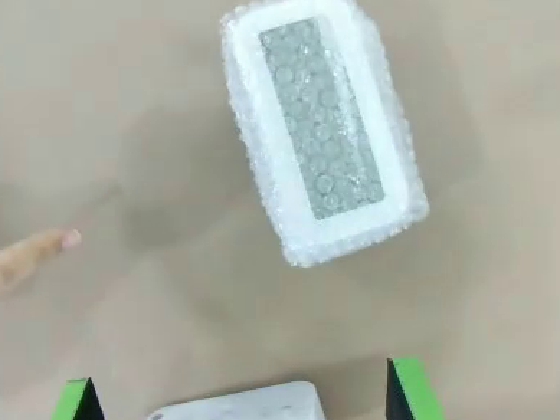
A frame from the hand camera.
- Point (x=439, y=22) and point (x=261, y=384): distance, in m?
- 0.291 meters
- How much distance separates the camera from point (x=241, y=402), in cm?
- Depth: 36.8 centimeters.
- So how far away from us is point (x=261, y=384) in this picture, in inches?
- Roughly 15.1 inches.
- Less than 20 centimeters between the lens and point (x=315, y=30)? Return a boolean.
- False
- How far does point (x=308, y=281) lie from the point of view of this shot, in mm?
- The depth is 364 millimeters.
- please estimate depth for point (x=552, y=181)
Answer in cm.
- 34.1 centimeters from the camera.
